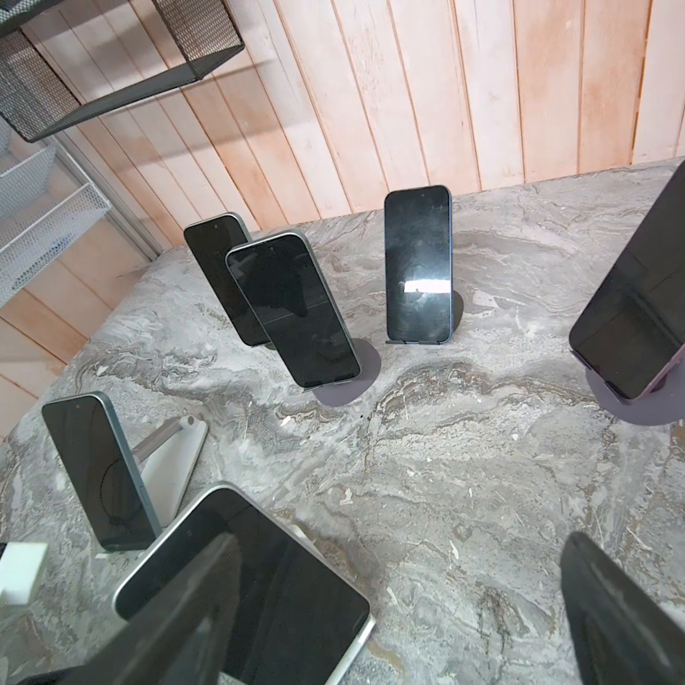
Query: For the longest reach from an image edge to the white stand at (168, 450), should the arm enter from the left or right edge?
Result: right
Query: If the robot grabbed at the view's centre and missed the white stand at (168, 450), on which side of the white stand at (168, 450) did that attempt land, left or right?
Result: right
